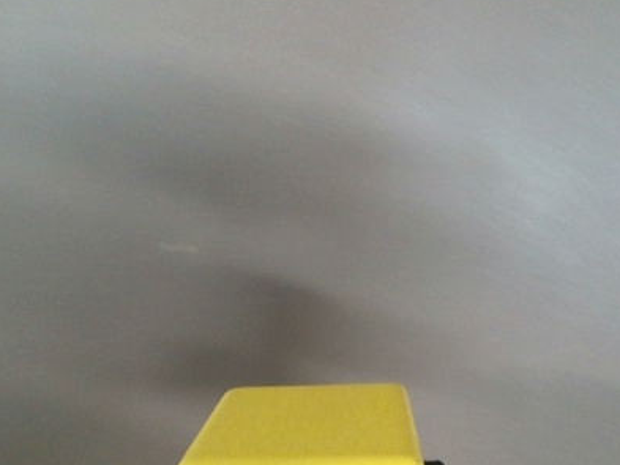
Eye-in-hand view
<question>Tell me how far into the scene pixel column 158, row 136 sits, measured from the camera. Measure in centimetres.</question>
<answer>Approximately 28.6 cm</answer>
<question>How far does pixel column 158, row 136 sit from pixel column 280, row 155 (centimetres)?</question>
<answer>Approximately 5.7 cm</answer>
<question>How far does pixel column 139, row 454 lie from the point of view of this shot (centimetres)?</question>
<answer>Approximately 30.3 cm</answer>
